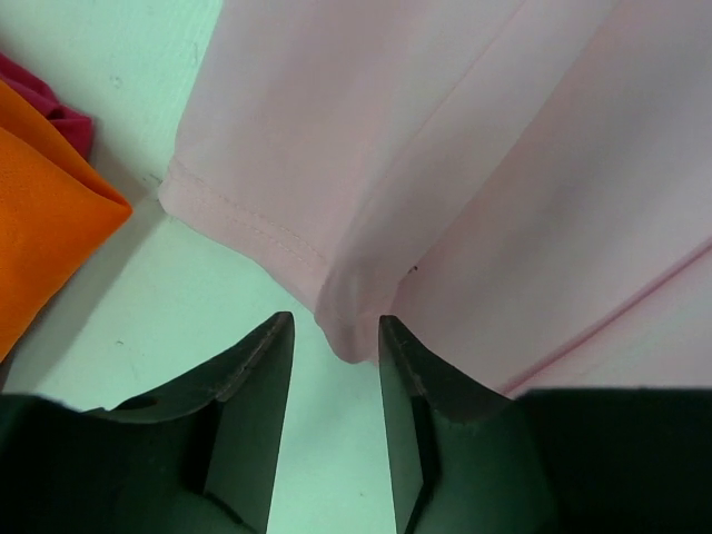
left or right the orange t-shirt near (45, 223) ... Left
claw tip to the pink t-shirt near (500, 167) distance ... 8.4 cm
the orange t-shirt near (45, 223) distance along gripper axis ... 3.7 cm
